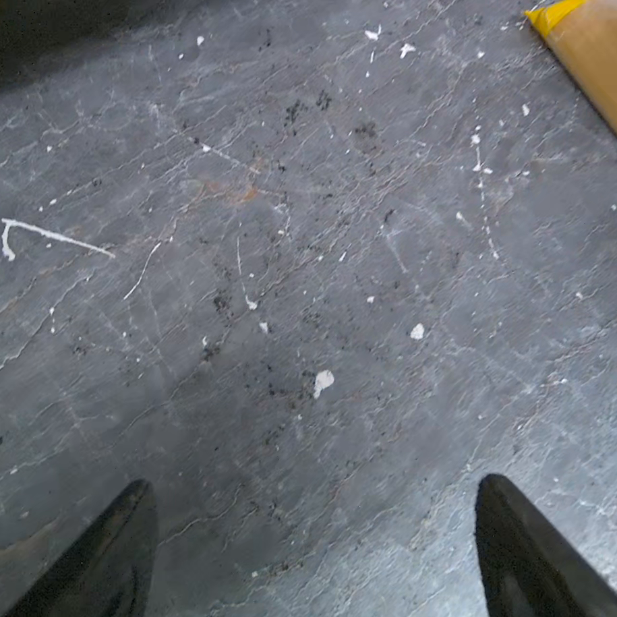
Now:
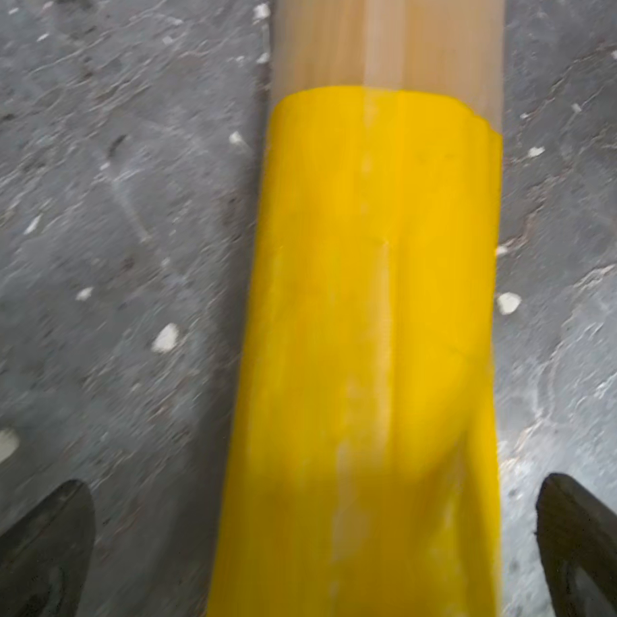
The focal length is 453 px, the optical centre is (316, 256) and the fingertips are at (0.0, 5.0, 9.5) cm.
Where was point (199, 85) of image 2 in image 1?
[437, 182]
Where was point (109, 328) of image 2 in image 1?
[385, 321]
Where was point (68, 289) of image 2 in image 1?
[361, 295]
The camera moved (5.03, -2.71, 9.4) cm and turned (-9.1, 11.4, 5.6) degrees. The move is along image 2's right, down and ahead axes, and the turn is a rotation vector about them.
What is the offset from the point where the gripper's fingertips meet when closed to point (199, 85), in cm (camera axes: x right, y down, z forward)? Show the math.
In image 1: (437, 182)
Lens distortion: small
With the camera's turn undone = (437, 182) rotated by (9.1, -11.4, -5.6) degrees = (336, 102)
Disparity in x = 336 − 199 = 137 px
Pixels from centre = 336 − 316 = 20 px
Depth = (focal length × move right − pixels from centre × move ahead) ÷ disparity = (453 × 5.03 − 20 × 9.4) ÷ 137 = (2278.59 − 188) ÷ 137 = 2090.59 ÷ 137 = 15.3 cm
Right of the camera ≈ -3.9 cm
Down from the camera ≈ -5.4 cm
Offset = (right, down, depth) − fingertips = (-3.9, -5.4, 15.3) − (0.0, 5.0, 9.5) = (-3.9, -10.4, 5.8) cm
Would the fingertips close on that exact spot? no
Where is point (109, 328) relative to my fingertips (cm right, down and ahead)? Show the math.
In image 1: (385, 321)
Lens distortion: small
With the camera's turn undone = (385, 321) rotated by (9.1, -11.4, -5.6) degrees = (296, 246)
Disparity in x = 296 − 109 = 187 px
Pixels from centre = 296 − 316 = -20 px
Depth = (focal length × move right − pixels from centre × move ahead) ÷ disparity = (453 × 5.03 − (-20) × 9.4) ÷ 187 = (2278.59 − (-188)) ÷ 187 = 2466.59 ÷ 187 = 13.2 cm
Right of the camera = (x − centre x) × depth ÷ focal length = (109 − 316) × 13.2 ÷ 453 = -6.0 cm
Down from the camera = (y − centre y) × depth ÷ focal length = (328 − 256) × 13.2 ÷ 453 = 2.1 cm
Offset = (right, down, depth) − fingertips = (-6.0, 2.1, 13.2) − (0.0, 5.0, 9.5) = (-6.0, -2.9, 3.7) cm
Would the fingertips close on that exact spot? no
